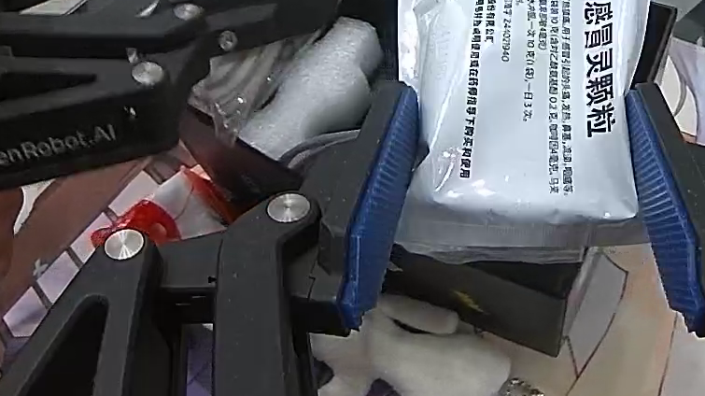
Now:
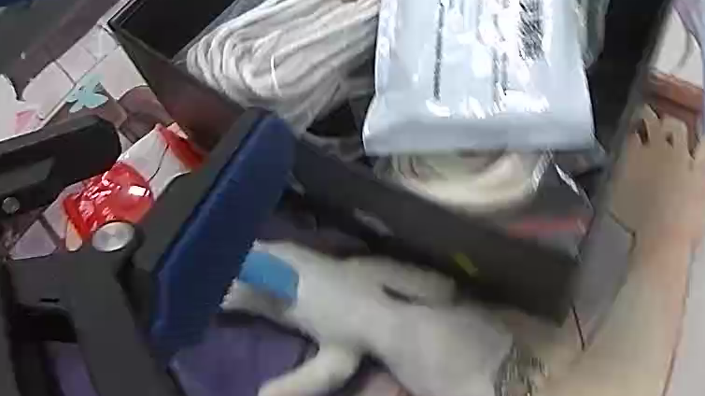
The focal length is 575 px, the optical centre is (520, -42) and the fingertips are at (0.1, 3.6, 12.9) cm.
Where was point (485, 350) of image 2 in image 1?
[485, 377]
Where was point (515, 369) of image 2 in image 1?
[513, 395]
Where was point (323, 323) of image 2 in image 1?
[337, 352]
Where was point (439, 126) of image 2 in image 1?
[448, 169]
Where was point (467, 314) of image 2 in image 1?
[469, 344]
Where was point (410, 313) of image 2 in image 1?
[417, 343]
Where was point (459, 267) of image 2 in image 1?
[462, 302]
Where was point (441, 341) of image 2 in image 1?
[445, 369]
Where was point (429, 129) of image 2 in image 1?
[438, 171]
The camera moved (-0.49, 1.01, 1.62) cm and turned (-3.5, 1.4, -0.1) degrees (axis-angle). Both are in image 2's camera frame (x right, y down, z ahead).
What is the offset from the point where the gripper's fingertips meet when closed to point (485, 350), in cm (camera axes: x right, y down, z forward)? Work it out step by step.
In image 1: (485, 377)
Lens distortion: too large to triangulate
Estimated depth ≈ 14.0 cm
Right of the camera ≈ -1.1 cm
Down from the camera ≈ 11.5 cm
Offset = (right, down, depth) − fingertips = (-1.1, 11.5, 14.0) − (0.1, 3.6, 12.9) = (-1.2, 7.9, 1.1) cm
Is that point where the fingertips would close? no
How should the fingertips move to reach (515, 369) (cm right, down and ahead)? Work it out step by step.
In image 1: (513, 395)
Lens distortion: too large to triangulate
Estimated depth ≈ 14.9 cm
Right of the camera ≈ -0.2 cm
Down from the camera ≈ 13.1 cm
Offset = (right, down, depth) − fingertips = (-0.2, 13.1, 14.9) − (0.1, 3.6, 12.9) = (-0.3, 9.5, 2.0) cm
Is that point where the fingertips would close? no
